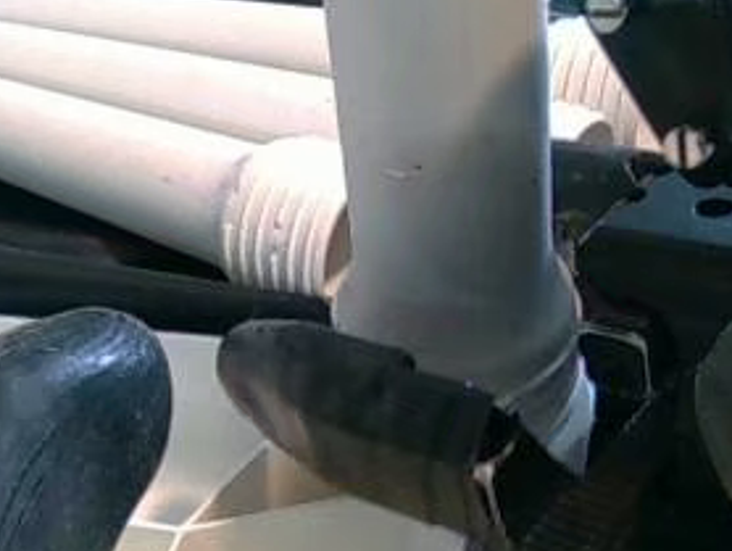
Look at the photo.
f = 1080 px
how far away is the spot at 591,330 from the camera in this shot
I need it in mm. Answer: around 192 mm
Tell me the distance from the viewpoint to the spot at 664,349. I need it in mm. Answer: around 187 mm
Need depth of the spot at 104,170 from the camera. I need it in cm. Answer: around 32.8 cm
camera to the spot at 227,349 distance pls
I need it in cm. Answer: around 17.7 cm
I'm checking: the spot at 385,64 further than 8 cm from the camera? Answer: yep
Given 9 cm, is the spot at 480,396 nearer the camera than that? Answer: nope
